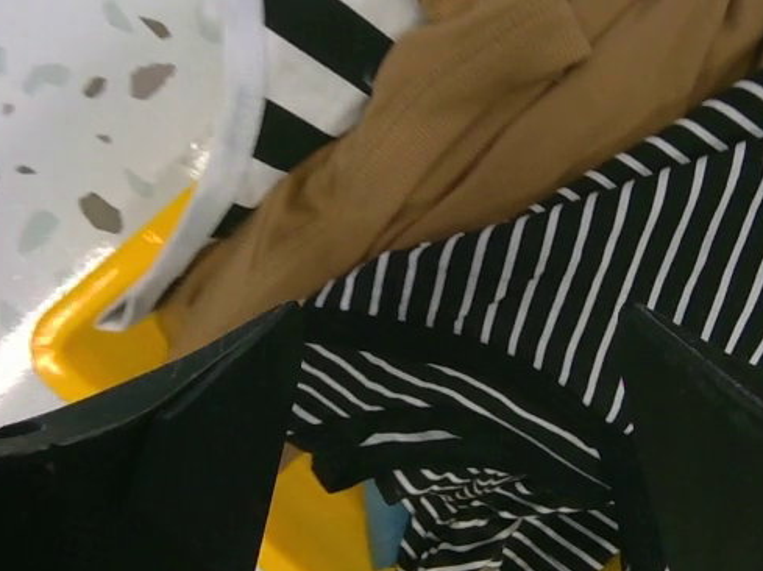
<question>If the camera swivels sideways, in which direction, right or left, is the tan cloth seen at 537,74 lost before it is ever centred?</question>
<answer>Left</answer>
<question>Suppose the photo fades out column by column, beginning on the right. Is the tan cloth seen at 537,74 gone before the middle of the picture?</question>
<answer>Yes</answer>
